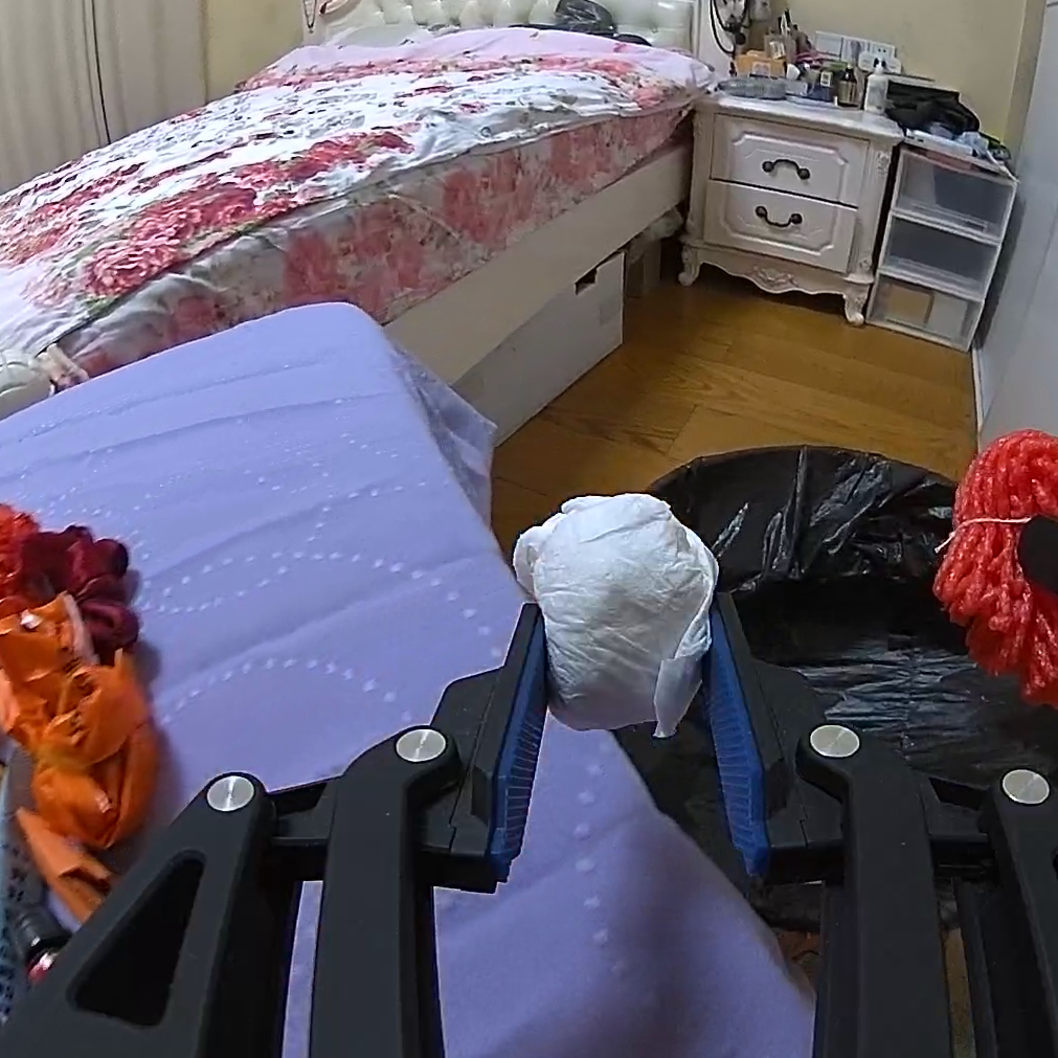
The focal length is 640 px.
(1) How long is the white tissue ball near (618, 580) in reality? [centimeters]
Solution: Approximately 4.3 cm
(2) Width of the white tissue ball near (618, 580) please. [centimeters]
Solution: Approximately 2.9 cm
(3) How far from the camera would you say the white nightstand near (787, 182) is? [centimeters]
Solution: Approximately 149.6 cm
